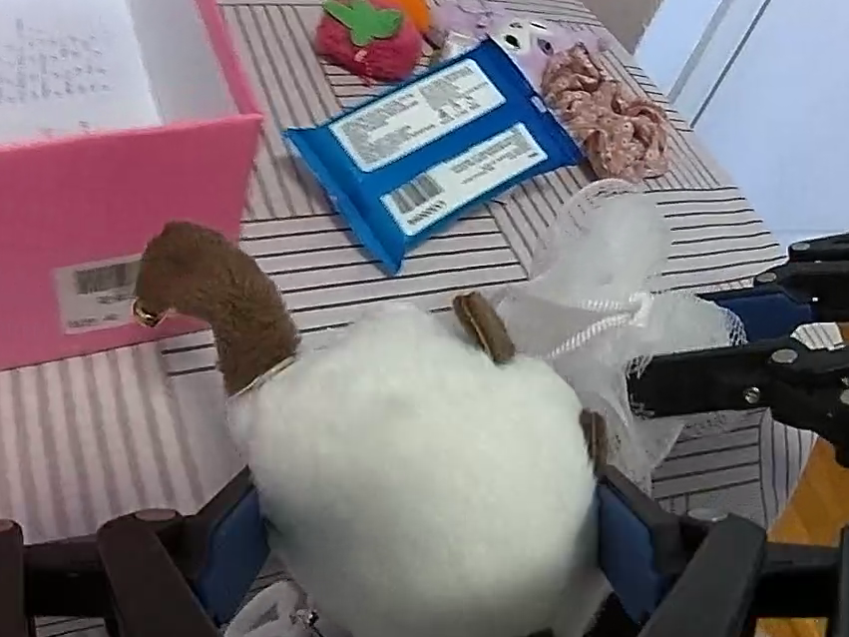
(1) If the robot picked up the pink floral scrunchie and set it down at the white plush cat, would the object move farther from the camera or closer to the camera?
Solution: Closer
(2) Which direction, right or left, would a robot push the pink floral scrunchie to get it to the blue wipes pack?
Solution: Left
(3) Is the red strawberry plush a place that the white plush cat reaches by moving closer to the camera or farther from the camera?
Solution: Farther
(4) Is the blue wipes pack narrow enough to go between the gripper's fingers at their full opening of 3 centimeters?
Solution: No
